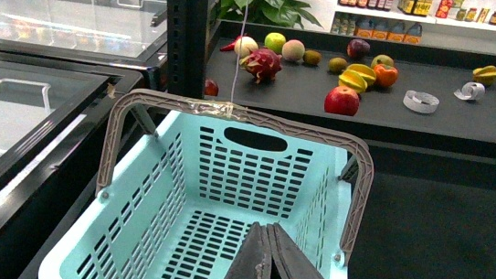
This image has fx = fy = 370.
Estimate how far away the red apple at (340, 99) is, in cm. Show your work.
True size ≈ 9.0 cm
Opposite edges: (326, 98), (358, 102)
Apparent size = √((358 − 326)² + (102 − 98)²) = 32 px
Depth = focal length × true size ÷ apparent size = 370 × 9.0 ÷ 32 = 104.1 cm
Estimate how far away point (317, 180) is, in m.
0.596
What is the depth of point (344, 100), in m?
1.020
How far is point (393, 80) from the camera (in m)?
1.246
